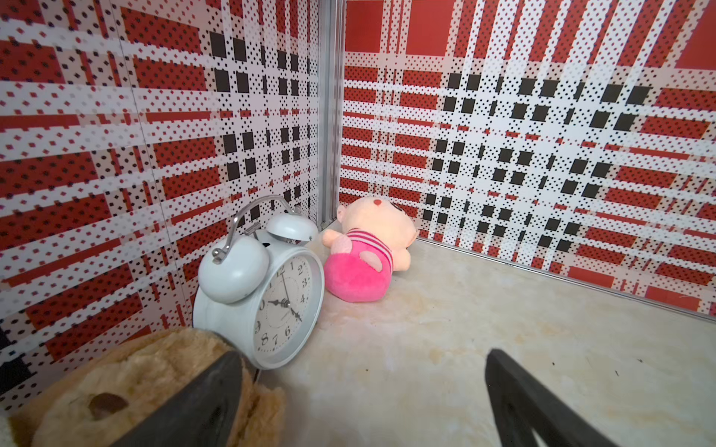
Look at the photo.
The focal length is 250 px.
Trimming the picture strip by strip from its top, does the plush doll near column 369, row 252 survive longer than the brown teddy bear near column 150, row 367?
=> No
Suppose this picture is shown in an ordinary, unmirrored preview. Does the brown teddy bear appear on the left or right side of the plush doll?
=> Left
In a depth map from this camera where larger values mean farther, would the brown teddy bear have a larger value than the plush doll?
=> No
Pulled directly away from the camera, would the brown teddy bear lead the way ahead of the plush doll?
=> No
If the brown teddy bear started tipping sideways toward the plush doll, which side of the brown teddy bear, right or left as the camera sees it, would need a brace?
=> Right
